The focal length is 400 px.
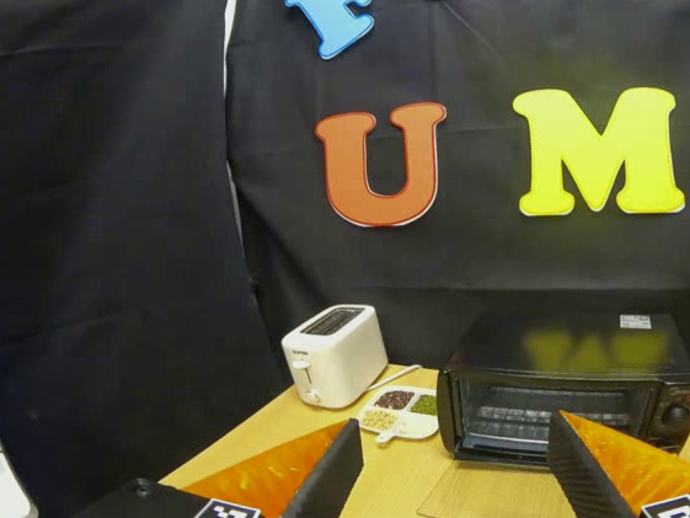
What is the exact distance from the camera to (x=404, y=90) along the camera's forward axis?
76.3 cm

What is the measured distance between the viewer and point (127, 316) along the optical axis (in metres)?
0.78

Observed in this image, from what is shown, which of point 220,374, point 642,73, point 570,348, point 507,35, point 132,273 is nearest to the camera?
point 570,348

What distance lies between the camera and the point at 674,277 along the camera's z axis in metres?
0.54

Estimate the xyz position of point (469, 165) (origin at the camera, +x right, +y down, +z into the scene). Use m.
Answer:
(0.238, -0.212, 0.727)

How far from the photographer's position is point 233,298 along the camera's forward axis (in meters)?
0.95

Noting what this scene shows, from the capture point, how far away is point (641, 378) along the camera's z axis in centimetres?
31.2

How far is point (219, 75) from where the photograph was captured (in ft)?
2.95

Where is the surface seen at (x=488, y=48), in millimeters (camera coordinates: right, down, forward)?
(261, -493, 656)

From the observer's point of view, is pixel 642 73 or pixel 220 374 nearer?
pixel 642 73

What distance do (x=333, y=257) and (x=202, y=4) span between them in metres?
0.89

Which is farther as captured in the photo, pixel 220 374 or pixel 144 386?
pixel 220 374

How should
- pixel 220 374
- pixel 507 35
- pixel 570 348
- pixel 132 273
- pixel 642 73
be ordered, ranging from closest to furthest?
1. pixel 570 348
2. pixel 642 73
3. pixel 507 35
4. pixel 132 273
5. pixel 220 374

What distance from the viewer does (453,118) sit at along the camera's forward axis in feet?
2.38

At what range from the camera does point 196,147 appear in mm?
877

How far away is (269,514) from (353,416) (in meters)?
0.60

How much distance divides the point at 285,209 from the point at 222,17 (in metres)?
0.67

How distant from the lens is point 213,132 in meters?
0.91

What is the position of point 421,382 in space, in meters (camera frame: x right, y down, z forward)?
(0.135, 0.267, 0.707)

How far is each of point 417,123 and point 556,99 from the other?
289 mm

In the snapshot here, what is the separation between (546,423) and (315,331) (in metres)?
0.42

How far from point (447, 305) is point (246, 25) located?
0.99 meters

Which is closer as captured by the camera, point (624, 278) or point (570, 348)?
point (570, 348)
